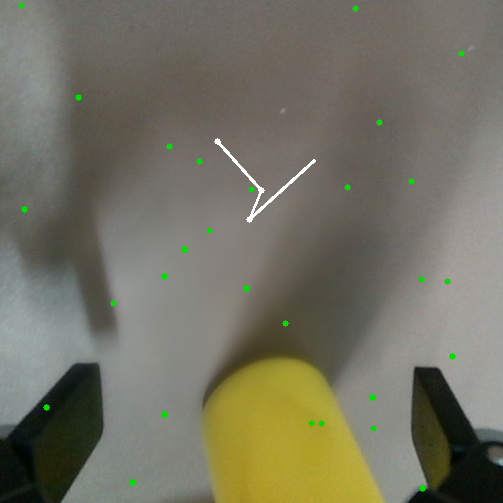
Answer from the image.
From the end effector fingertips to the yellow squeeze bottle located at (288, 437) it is 0.7 inches.
